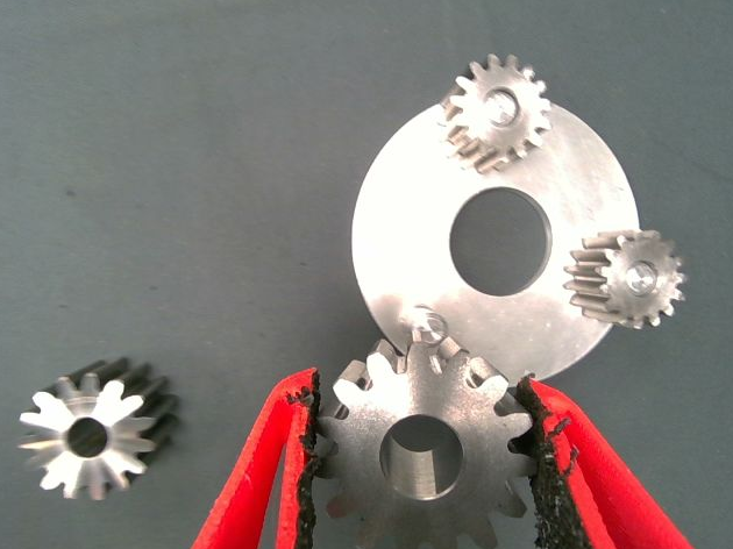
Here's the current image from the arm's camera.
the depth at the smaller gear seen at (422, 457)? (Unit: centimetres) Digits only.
9.3
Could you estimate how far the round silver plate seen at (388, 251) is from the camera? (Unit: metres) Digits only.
0.206
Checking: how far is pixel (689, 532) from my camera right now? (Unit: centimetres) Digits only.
23.4
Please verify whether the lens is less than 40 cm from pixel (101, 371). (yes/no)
yes
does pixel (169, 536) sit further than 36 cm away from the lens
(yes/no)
no
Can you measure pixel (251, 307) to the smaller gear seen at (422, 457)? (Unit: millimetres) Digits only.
134
